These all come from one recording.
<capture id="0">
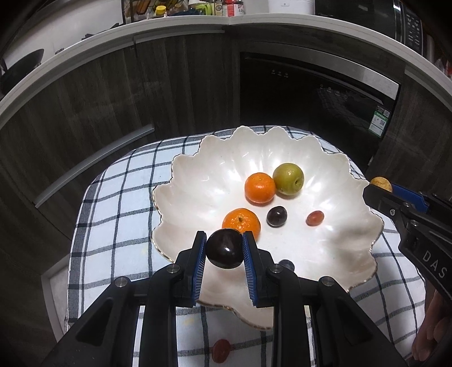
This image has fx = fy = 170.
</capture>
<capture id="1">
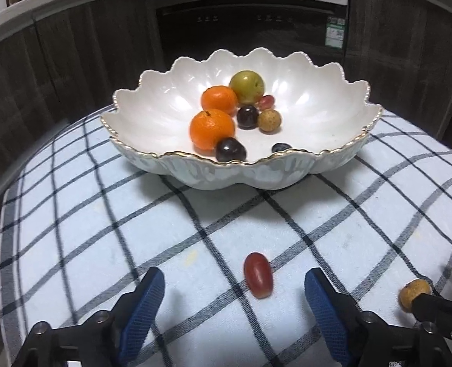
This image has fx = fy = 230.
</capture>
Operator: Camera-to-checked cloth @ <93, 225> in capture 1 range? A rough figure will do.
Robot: About 182mm
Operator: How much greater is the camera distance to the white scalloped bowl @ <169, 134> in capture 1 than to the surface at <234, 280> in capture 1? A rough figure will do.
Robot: About 121mm
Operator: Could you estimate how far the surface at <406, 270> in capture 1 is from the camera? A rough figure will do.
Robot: About 126mm
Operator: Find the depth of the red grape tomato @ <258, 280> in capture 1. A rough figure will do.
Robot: About 129mm
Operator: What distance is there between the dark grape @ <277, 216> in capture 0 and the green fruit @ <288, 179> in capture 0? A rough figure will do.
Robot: About 57mm
